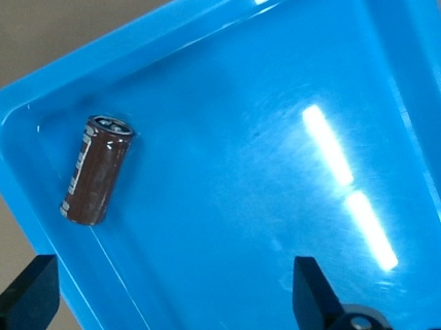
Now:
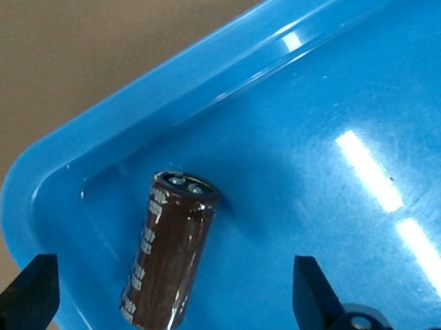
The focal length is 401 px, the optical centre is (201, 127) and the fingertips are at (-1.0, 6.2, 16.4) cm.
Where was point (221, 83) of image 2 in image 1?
[149, 51]
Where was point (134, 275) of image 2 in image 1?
[69, 184]
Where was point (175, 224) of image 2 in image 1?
[99, 150]
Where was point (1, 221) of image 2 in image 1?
out of view
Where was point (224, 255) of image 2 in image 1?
[137, 176]
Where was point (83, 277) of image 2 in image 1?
[34, 185]
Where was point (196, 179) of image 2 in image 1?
[118, 122]
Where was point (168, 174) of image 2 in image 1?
[99, 117]
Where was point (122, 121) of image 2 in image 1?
[70, 75]
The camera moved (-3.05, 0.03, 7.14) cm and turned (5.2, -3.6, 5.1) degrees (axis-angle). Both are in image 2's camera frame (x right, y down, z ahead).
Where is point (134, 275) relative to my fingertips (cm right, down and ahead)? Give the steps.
In image 1: (69, 184)
Lens distortion: small
With the camera's turn undone = (69, 184) rotated by (-5.2, 3.6, -5.1) degrees = (101, 231)
Shift in y = 231 - 275 = -44 px
Pixels from centre = 231 - 127 = 104 px
Depth = (focal length * move down - pixels from centre * move ahead) / shift = (401 * 0.03 - 104 * 7.14) / (-44) = (12.03 - 742.56) / (-44) = -730.53 / (-44) = 16.6 cm
Right of the camera = (x - centre x) * depth / focal length = (134 - 201) * 16.6 / 401 = -2.8 cm
Down from the camera = (y - centre y) * depth / focal length = (275 - 127) * 16.6 / 401 = 6.1 cm
Offset = (right, down, depth) - fingertips = (-2.8, 6.1, 16.6) - (-1.0, 6.2, 16.4) = (-1.8, -0.1, 0.2) cm
Would the fingertips close on that exact spot? yes
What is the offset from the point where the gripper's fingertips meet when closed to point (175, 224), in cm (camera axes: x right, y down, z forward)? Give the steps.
In image 1: (99, 150)
Lens distortion: small
With the camera's turn undone = (99, 150) rotated by (-5.2, 3.6, -5.1) degrees = (129, 194)
Shift in x = 129 - 175 = -46 px
Pixels from centre = 129 - 201 = -72 px
Depth = (focal length * move right - pixels from centre * move ahead) / shift = (401 * (-3.05) - (-72) * 7.14) / (-46) = (-1223.05 - (-514.08)) / (-46) = -708.97 / (-46) = 15.4 cm
Right of the camera = (x - centre x) * depth / focal length = (175 - 201) * 15.4 / 401 = -1.0 cm
Down from the camera = (y - centre y) * depth / focal length = (224 - 127) * 15.4 / 401 = 3.7 cm
Offset = (right, down, depth) - fingertips = (-1.0, 3.7, 15.4) - (-1.0, 6.2, 16.4) = (0.0, -2.5, -1.0) cm
Would the fingertips close on that exact spot? no
